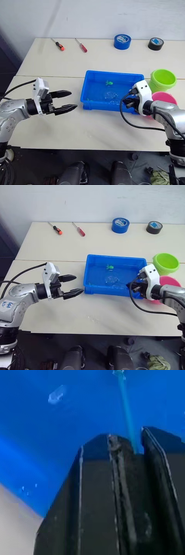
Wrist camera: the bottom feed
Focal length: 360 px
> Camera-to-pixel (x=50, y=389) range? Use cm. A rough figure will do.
16 centimeters
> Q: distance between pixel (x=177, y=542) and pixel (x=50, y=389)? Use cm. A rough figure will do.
11 centimeters
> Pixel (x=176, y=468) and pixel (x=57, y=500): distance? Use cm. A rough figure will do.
2 centimeters
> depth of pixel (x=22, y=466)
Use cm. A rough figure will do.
10 centimeters
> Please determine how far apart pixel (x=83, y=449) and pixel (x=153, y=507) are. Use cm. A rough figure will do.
2 centimeters
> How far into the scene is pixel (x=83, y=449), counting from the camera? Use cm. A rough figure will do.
8 centimeters
